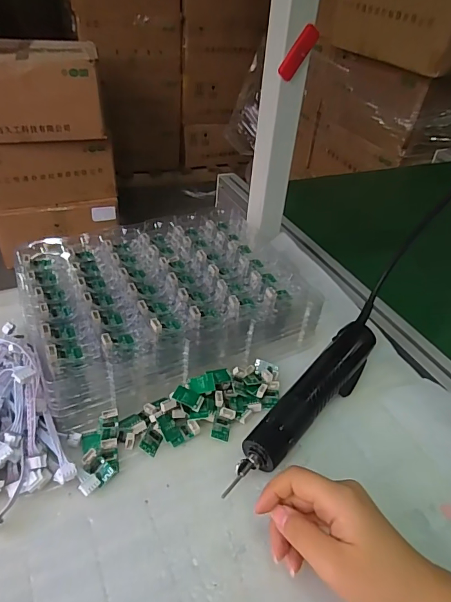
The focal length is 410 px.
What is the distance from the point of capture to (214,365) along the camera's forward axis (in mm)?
415

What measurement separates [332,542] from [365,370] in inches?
8.54

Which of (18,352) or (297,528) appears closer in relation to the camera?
(297,528)

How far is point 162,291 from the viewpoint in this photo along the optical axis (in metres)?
0.430

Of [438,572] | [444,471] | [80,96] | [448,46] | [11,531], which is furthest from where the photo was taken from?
[80,96]

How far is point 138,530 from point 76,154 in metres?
1.820

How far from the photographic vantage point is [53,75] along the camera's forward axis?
156.7cm

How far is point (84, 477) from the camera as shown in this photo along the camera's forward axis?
12.64 inches

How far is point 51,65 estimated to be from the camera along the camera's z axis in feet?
5.074

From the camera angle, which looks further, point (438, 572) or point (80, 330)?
point (80, 330)

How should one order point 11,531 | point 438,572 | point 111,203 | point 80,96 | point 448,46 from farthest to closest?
point 111,203, point 80,96, point 448,46, point 11,531, point 438,572

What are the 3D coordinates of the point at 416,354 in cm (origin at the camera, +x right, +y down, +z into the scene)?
(22.5, 6.3, 48.3)

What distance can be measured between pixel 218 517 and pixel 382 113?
173.0 cm

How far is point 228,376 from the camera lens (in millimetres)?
400

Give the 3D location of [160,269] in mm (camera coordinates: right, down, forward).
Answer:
(-72, -35, 454)

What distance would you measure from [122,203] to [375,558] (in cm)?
282.0

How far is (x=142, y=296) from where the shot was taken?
1.374ft

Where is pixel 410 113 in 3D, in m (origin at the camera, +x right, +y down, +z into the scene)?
(0.682, -0.689, 1.508)

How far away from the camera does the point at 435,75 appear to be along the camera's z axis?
135.3 cm

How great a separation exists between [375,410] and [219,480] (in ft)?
0.557

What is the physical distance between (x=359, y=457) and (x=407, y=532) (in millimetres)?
65

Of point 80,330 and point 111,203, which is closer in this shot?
point 80,330

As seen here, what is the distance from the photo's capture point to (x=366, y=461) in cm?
36.1
